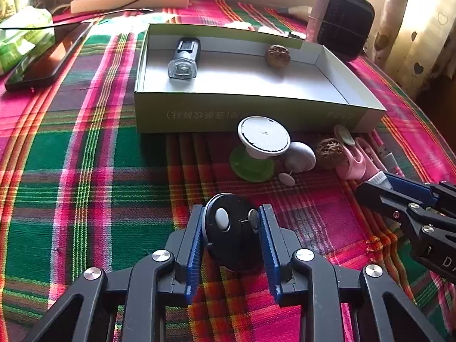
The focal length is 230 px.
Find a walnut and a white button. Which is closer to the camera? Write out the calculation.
Walnut: pixel (276, 56), depth ≈ 25.4 cm
White button: pixel (222, 221), depth ≈ 10.2 cm
Comparison: 10.2 < 25.4
Closer: white button
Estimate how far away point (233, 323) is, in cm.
9.3
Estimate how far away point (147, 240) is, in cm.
11.4
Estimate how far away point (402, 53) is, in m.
0.685
